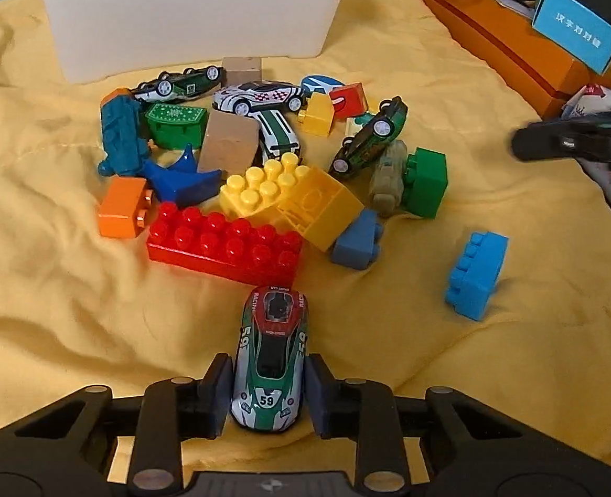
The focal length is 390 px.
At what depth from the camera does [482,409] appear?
0.08 metres

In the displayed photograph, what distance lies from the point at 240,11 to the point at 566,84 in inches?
13.17

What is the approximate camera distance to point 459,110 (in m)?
0.31

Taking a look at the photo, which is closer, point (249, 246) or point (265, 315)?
point (265, 315)

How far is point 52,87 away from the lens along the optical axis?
24.3cm

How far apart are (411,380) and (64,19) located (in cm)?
30.8

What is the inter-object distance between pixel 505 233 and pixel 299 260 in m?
0.15

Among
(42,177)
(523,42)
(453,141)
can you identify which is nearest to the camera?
(42,177)

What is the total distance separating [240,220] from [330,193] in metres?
0.05

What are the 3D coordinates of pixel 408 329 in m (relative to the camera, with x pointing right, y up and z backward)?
(0.050, -0.038, -0.180)

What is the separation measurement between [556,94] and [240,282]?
15.37 inches

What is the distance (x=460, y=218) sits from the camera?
234mm

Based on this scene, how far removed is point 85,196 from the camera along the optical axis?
0.18 meters

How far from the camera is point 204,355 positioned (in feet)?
0.51

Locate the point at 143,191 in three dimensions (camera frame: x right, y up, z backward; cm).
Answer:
(-7.9, 2.9, -18.2)

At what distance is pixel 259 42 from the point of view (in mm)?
294

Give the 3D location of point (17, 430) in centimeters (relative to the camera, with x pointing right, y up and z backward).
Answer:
(-6.1, -3.8, -6.0)

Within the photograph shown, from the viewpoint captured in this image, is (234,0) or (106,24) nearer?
(106,24)

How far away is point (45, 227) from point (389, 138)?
20.1 cm

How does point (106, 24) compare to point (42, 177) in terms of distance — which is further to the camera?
point (106, 24)

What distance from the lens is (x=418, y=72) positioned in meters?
0.34

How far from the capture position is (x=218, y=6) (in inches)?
9.75

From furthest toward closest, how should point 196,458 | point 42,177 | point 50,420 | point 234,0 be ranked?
1. point 234,0
2. point 42,177
3. point 196,458
4. point 50,420
